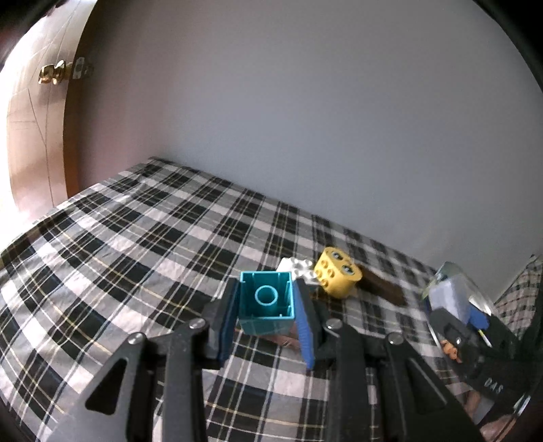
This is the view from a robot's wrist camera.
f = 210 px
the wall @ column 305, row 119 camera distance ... 32.3 centimeters
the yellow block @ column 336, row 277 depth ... 22.0 centimeters
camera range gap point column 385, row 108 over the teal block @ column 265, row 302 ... 15.4 centimeters
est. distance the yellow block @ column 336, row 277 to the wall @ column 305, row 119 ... 27.0 centimeters
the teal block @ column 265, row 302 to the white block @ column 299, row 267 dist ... 7.8 centimeters
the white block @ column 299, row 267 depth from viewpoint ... 19.5 centimeters
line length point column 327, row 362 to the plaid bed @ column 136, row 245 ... 21.1 centimeters
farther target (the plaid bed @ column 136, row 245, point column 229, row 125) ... point column 229, row 125
